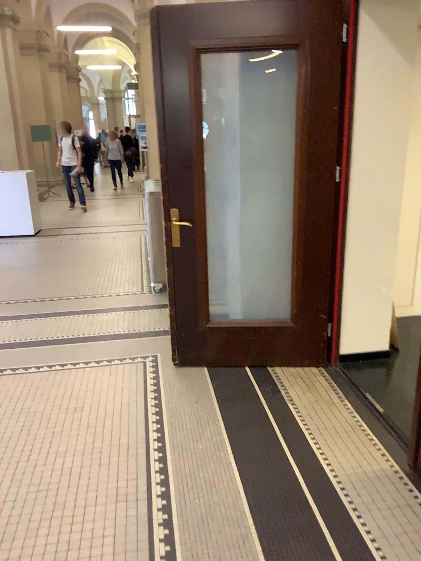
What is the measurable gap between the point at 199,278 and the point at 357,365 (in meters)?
1.19

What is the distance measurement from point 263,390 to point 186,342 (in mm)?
594

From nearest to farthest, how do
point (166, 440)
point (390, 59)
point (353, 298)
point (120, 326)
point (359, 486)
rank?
point (359, 486), point (166, 440), point (390, 59), point (353, 298), point (120, 326)

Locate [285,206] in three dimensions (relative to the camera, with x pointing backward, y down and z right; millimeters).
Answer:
(-3021, -473, 478)

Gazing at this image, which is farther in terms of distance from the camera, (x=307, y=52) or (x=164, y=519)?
(x=307, y=52)

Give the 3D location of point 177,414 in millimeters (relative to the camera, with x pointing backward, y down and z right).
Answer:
(-2637, 766, -191)

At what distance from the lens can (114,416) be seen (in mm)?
2627

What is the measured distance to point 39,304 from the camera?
4.39 metres

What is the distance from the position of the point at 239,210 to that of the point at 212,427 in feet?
4.54

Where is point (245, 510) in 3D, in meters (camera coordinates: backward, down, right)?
(-1.95, 0.97, 0.14)

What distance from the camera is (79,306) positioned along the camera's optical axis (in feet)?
14.1

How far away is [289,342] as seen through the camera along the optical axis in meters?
3.07

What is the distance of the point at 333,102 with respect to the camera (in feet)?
8.57

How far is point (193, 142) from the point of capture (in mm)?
2715

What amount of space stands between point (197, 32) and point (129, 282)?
2.85m

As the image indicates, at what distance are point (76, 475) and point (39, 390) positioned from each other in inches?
35.5

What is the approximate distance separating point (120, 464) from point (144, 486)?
20cm

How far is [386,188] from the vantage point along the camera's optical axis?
2.80 m

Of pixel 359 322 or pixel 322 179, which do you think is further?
pixel 359 322

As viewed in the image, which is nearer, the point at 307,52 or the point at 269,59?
the point at 307,52

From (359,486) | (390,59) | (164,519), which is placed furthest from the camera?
(390,59)

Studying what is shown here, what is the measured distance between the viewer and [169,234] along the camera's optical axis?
2.87 m

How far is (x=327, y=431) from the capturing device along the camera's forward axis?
2443 mm
